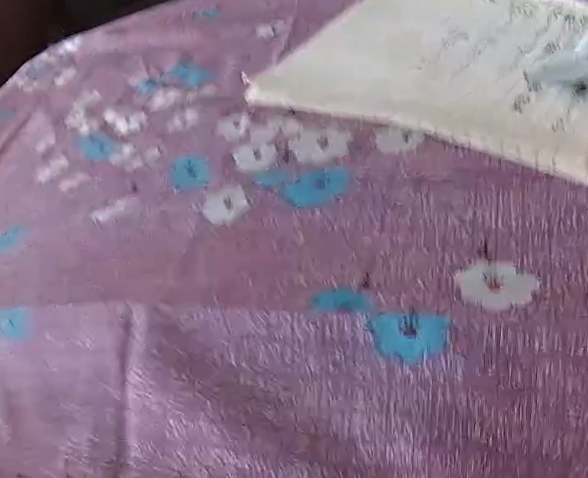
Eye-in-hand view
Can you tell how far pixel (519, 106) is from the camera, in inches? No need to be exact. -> About 9 inches.
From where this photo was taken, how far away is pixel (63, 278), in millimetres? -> Approximately 234 millimetres.
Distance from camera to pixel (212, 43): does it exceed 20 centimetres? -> Yes.
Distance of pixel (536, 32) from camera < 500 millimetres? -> Yes.
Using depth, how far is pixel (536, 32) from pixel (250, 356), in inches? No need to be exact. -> Straight line: 10 inches.
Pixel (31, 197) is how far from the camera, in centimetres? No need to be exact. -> About 31 centimetres.
